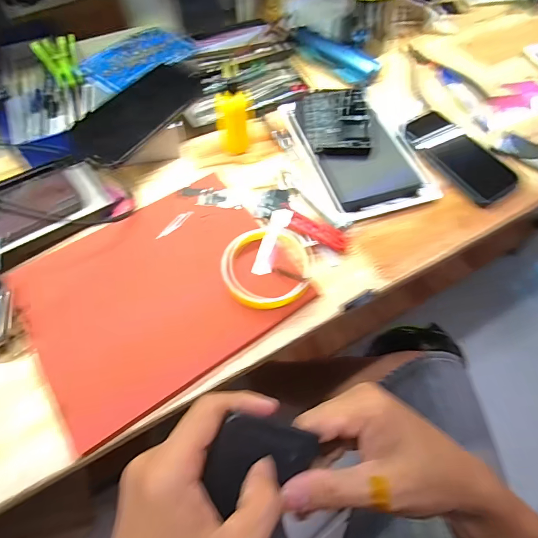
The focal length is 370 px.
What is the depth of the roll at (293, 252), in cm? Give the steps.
Edges: (220, 265), (308, 265)
Real size across the line of sight ~ 8.7 cm
Size in pixels = 308 - 220 = 88 px
Depth = focal length * real size / size in pixels = 370 * 8.7 / 88 = 36.6 cm
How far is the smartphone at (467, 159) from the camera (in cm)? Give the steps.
Edges: (415, 118), (505, 196)
Real size across the line of sight ~ 14.7 cm
Size in pixels = sqrt((505 - 415)**2 + (196 - 118)**2) = 119 px
Depth = focal length * real size / size in pixels = 370 * 14.7 / 119 = 45.7 cm
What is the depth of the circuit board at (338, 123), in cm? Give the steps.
Edges: (296, 115), (369, 115)
Real size across the line of sight ~ 9.0 cm
Size in pixels = 369 - 296 = 73 px
Depth = focal length * real size / size in pixels = 370 * 9.0 / 73 = 45.6 cm
